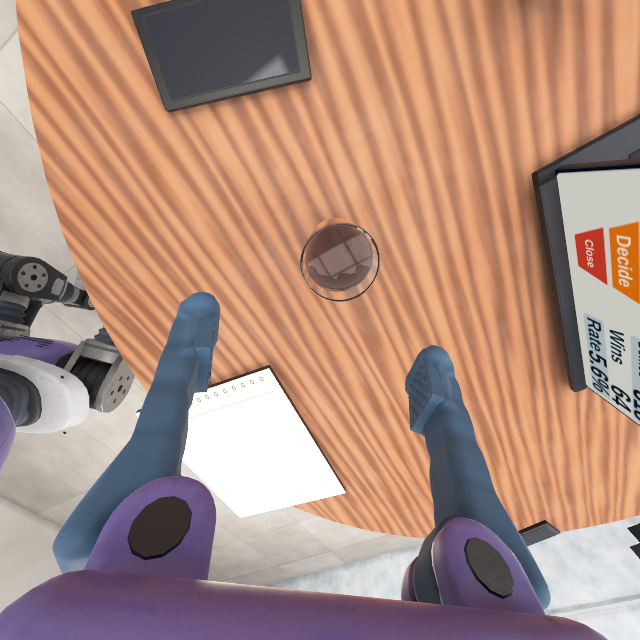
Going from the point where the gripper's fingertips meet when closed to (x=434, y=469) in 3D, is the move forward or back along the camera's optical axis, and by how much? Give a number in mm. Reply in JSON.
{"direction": "back", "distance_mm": 48}

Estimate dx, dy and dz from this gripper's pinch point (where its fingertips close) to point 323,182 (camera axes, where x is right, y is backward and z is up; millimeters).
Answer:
(4, -160, 169)

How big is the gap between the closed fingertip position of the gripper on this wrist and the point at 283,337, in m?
0.26

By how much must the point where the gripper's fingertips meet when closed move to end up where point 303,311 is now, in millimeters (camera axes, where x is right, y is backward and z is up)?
(-23, -235, 24)

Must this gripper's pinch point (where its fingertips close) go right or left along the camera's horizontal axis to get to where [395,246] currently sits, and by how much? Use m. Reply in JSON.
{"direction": "right", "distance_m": 0.096}

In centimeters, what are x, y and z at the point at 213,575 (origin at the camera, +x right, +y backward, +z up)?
(-101.2, -246.1, -242.8)

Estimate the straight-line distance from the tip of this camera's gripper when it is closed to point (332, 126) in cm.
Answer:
25.5

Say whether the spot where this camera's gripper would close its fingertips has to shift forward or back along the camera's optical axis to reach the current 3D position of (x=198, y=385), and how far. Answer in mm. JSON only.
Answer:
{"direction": "back", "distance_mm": 37}

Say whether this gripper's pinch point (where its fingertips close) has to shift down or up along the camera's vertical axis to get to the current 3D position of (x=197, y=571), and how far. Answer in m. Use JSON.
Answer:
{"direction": "down", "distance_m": 0.028}

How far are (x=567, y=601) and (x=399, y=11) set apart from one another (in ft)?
9.41

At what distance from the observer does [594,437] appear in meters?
0.49

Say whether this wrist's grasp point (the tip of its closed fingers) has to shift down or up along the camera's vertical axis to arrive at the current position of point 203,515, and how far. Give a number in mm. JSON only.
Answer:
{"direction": "down", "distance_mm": 24}

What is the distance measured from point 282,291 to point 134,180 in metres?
0.21

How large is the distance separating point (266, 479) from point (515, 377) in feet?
1.65

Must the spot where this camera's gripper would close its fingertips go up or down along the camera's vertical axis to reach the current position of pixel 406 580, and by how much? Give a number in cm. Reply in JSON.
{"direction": "down", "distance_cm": 5.2}

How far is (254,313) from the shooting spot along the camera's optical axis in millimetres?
371

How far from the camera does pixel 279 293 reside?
35.7cm

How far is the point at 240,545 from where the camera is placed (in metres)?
2.20

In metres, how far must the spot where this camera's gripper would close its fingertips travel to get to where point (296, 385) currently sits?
0.32

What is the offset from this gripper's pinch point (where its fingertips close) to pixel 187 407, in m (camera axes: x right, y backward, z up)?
(-0.037, 0.062, -0.013)
